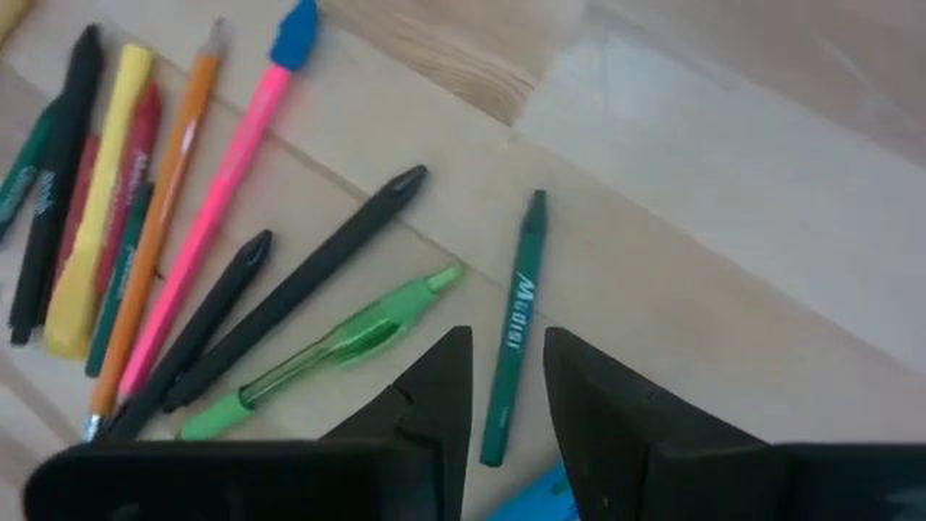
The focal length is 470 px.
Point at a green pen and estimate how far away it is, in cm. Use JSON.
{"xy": [525, 277], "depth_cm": 14.6}
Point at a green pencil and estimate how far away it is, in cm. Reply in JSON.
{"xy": [113, 295], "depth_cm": 19.2}
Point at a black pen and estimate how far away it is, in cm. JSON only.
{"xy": [387, 203], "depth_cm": 15.5}
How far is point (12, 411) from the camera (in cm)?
22.2
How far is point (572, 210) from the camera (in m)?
0.144
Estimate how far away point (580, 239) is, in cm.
14.3
